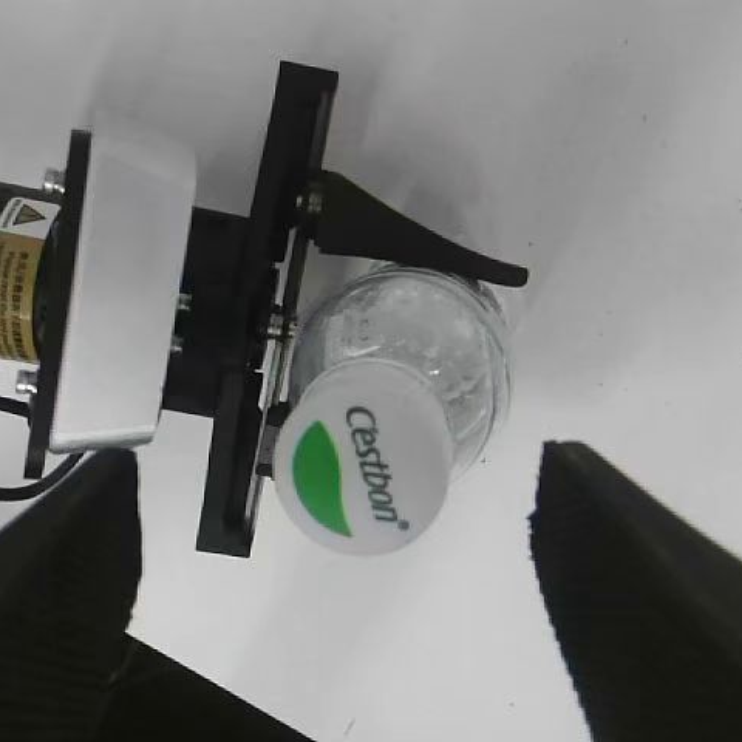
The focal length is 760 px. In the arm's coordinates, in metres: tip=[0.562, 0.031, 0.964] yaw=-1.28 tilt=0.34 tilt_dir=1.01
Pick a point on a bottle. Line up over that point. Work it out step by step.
Bottle: pixel (399, 385)
Going straight down, the gripper lands at: (350, 483)
Offset right in the image: about 0.007 m
Offset up in the image: about 0.017 m
Image right, in the arm's axes = (cos(yaw), sin(yaw)) = (cos(-1.28), sin(-1.28)) = (0.287, -0.958)
Image up, in the arm's axes = (-sin(yaw), cos(yaw)) = (0.958, 0.287)
Move = offset right * image right + offset up * image up = 0.007 * (0.287, -0.958) + 0.017 * (0.958, 0.287) = (0.018, -0.002) m
New position = tip + move = (0.562, 0.031) + (0.018, -0.002) = (0.580, 0.029) m
Distance to move = sqrt(0.018^2 + (-0.002)^2) = 0.018 m
Lined up to begin with (within 0.02 m)? 0.018 < 0.02, so yes
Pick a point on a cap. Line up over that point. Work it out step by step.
Cap: pixel (365, 447)
Going straight down, the gripper lands at: (350, 483)
Offset right in the image: about 0.003 m
Offset up in the image: about 0.006 m
Image right, in the arm's axes = (cos(yaw), sin(yaw)) = (cos(-1.28), sin(-1.28)) = (0.287, -0.958)
Image up, in the arm's axes = (-sin(yaw), cos(yaw)) = (0.958, 0.287)
Move = offset right * image right + offset up * image up = 0.003 * (0.287, -0.958) + 0.006 * (0.958, 0.287) = (0.007, -0.001) m
New position = tip + move = (0.562, 0.031) + (0.007, -0.001) = (0.569, 0.030) m
Distance to move = sqrt(0.007^2 + (-0.001)^2) = 0.007 m
Lined up to begin with (within 0.02 m)? 0.007 < 0.02, so yes
